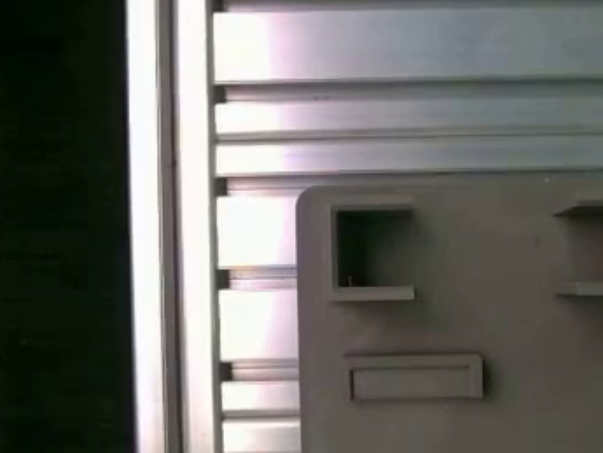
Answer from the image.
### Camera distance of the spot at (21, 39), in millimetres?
1229 mm.

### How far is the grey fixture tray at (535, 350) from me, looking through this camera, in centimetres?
27.8 cm.

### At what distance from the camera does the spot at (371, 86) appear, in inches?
11.9 in.

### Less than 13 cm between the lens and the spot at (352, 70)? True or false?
False.

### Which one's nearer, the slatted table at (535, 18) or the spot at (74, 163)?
The slatted table at (535, 18).

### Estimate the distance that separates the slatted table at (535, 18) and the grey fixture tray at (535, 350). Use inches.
5.7 in.

